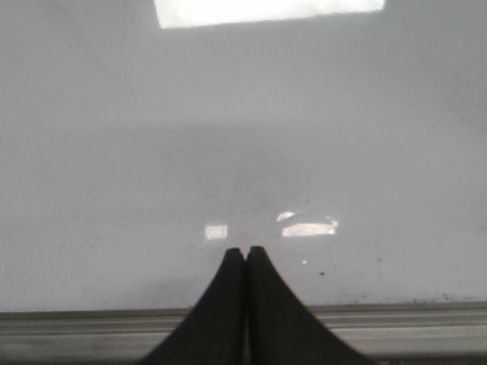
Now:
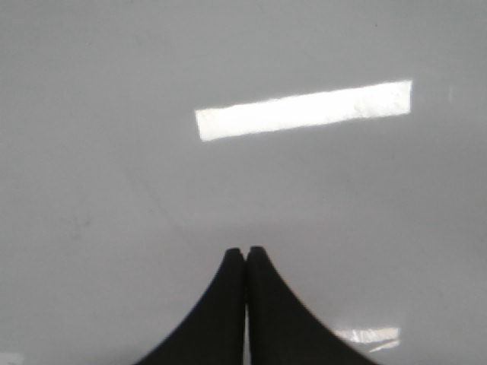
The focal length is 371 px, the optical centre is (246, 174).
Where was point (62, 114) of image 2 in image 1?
out of view
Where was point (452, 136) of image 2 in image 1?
out of view
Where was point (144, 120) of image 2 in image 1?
out of view
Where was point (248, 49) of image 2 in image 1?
out of view
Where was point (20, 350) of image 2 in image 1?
out of view
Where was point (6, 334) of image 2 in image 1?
out of view
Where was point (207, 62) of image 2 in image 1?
out of view
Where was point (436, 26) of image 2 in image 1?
out of view
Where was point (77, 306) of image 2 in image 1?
out of view
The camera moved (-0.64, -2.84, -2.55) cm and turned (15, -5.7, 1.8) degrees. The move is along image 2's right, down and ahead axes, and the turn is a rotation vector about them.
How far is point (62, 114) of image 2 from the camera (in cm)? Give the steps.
In image 1: out of view, so can't triangulate
Depth by eye ≈ 22.2 cm
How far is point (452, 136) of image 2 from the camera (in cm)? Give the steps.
In image 1: out of view, so can't triangulate
Depth by eye ≈ 19.2 cm
